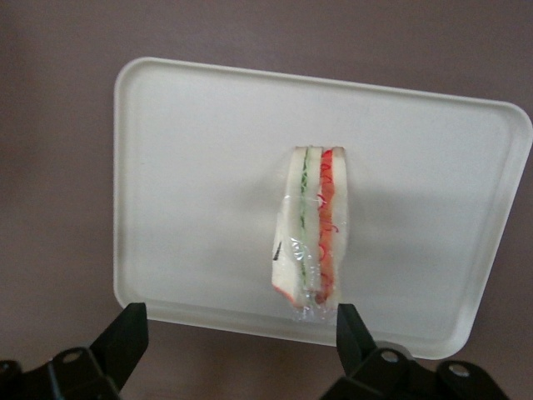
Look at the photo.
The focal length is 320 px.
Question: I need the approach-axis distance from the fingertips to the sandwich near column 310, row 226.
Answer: It's 9.9 cm.

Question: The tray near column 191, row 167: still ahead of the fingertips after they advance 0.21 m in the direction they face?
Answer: No

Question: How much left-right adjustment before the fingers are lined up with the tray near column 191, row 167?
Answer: 6.2 cm left, approximately.

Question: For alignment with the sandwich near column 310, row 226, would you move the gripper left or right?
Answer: I'd say right.

